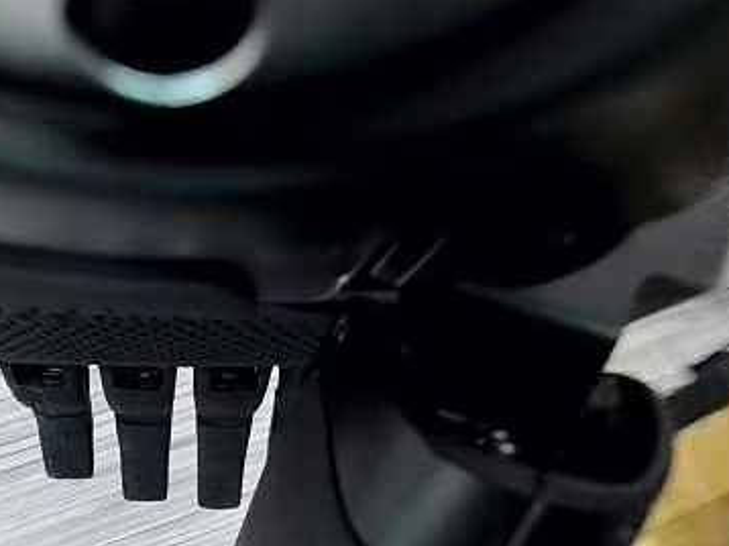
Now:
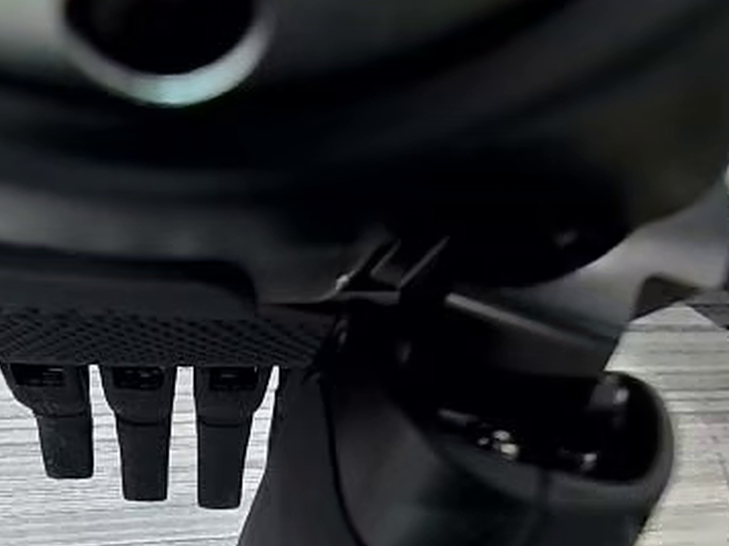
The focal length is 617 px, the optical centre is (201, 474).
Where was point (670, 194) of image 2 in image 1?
on the gripper
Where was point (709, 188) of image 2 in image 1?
on the gripper
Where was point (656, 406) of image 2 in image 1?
on the gripper
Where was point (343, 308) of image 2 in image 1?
on the gripper
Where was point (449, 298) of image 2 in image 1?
on the gripper
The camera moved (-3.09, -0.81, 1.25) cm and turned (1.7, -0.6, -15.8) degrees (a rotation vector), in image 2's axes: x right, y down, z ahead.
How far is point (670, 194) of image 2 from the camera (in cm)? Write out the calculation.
Same point in image 1: it moves with the camera, so can't triangulate
Depth by eye ≈ 5.3 cm
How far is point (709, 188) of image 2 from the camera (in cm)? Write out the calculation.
Same point in image 1: it moves with the camera, so can't triangulate
Depth by eye ≈ 5.3 cm
